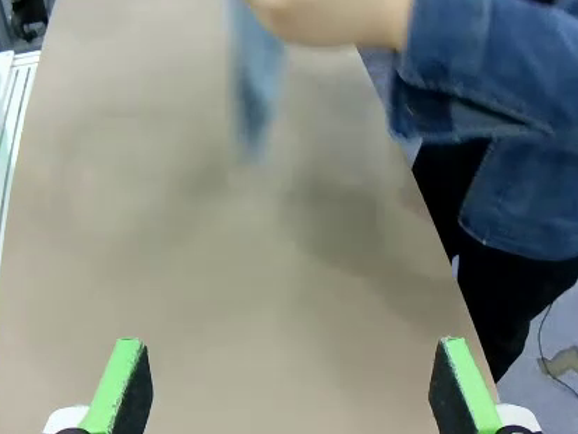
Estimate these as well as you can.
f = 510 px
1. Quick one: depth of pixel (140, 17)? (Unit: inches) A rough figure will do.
It's about 37 inches away.
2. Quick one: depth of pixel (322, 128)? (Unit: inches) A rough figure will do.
It's about 31 inches away.
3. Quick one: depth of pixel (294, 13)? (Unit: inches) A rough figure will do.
It's about 14 inches away.
